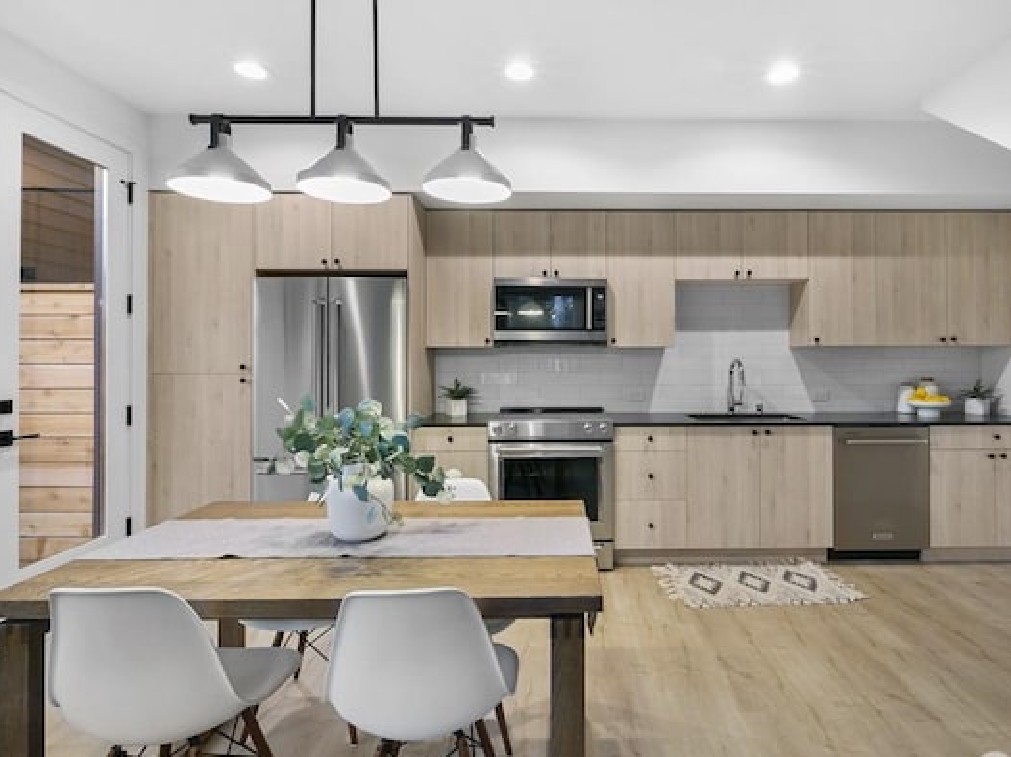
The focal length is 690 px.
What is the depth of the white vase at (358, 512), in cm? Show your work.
Edge pixels: (325, 509), (394, 509)
True size ≈ 20.5 cm
Size in the image = 394 - 325 = 69 px
Depth = focal length × true size / size in the image = 690 × 20.5 / 69 = 205.0 cm
